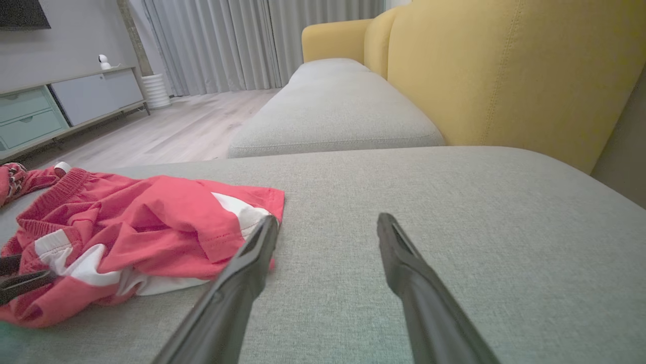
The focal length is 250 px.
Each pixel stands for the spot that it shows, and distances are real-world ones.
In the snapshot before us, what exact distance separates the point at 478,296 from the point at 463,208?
0.106 meters

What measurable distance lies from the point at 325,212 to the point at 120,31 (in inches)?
150.09

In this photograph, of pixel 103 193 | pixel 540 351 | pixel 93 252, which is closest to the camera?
pixel 540 351

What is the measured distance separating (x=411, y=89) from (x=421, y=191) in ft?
2.711

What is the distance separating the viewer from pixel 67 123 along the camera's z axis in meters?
1.811

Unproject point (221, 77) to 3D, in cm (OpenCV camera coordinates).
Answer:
(-142.3, -175.8, 345.6)

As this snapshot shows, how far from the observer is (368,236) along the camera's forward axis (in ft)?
0.745

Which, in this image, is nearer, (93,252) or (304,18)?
(93,252)

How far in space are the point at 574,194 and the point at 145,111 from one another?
3.699m

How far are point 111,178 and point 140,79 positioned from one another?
3084mm

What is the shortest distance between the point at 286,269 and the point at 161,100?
3.522 metres

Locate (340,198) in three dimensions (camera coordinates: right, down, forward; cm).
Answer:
(1.9, -0.4, 27.9)

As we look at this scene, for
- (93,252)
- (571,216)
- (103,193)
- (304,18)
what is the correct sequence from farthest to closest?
1. (304,18)
2. (103,193)
3. (571,216)
4. (93,252)

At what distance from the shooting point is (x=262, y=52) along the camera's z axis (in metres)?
3.263

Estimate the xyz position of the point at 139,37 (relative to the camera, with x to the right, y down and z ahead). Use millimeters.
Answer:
(-2074, -1867, 2706)

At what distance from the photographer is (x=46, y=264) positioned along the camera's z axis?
18.0 centimetres

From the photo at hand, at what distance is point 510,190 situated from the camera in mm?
281

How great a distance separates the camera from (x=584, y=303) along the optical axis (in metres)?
0.163

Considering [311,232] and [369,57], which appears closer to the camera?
[311,232]

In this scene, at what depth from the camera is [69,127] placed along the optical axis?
5.963ft

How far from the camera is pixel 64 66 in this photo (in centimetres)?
207.0

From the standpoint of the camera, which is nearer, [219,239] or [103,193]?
[219,239]

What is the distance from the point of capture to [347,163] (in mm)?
367
